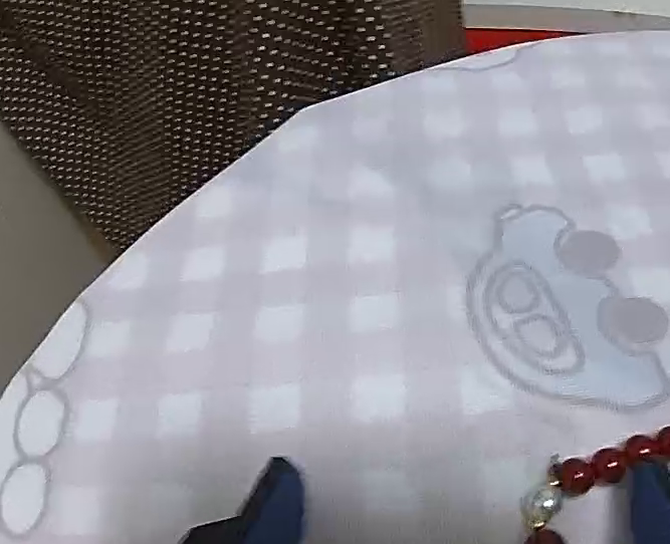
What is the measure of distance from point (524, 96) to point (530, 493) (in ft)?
0.460

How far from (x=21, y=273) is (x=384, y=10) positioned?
553 millimetres

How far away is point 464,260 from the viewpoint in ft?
0.518

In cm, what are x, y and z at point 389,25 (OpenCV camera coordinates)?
(4.0, -21.4, 50.7)

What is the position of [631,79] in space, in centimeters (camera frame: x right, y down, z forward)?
(10.6, -7.4, 20.2)

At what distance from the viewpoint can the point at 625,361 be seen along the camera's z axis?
0.130m

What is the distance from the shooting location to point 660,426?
0.118 m

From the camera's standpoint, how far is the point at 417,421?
13.0 cm

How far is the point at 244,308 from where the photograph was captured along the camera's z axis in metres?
0.160

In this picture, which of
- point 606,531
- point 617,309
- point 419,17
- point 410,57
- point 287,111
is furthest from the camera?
point 419,17

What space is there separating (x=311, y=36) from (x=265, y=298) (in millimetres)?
397

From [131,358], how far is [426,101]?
0.127m

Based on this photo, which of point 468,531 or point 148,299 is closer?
point 468,531

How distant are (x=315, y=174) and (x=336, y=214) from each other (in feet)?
0.066

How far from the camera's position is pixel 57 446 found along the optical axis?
14.2 centimetres

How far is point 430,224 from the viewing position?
168mm

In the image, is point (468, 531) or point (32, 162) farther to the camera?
point (32, 162)

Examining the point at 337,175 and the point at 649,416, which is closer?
the point at 649,416

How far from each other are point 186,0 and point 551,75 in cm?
40.6

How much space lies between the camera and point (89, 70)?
61.7 centimetres

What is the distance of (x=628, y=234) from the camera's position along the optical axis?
0.155 meters

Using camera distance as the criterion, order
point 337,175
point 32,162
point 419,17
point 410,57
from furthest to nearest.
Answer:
point 32,162, point 419,17, point 410,57, point 337,175

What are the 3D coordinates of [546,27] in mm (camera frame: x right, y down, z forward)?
(326, -404, 906)
